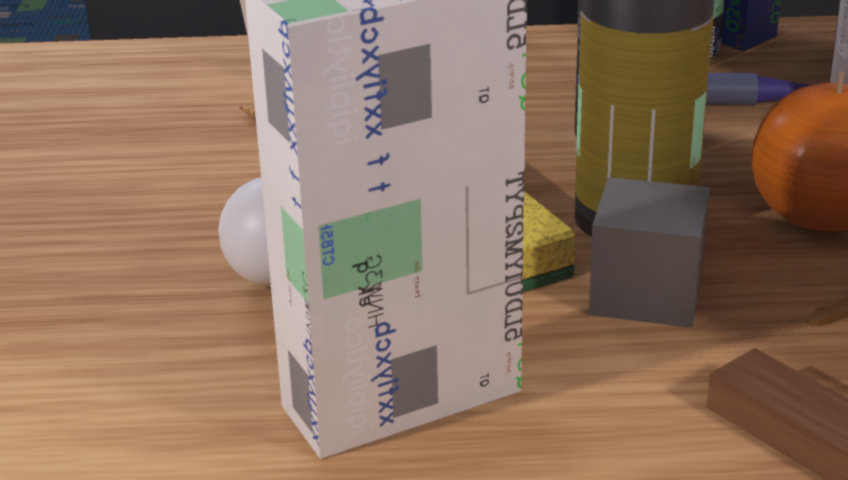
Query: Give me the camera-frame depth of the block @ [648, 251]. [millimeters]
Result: roughly 605 millimeters
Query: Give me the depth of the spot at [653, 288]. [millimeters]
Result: roughly 613 millimeters
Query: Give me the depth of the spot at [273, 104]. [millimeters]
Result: roughly 489 millimeters
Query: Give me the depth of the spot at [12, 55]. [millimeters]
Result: roughly 902 millimeters
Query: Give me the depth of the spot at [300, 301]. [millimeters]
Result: roughly 517 millimeters
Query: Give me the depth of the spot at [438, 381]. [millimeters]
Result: roughly 556 millimeters
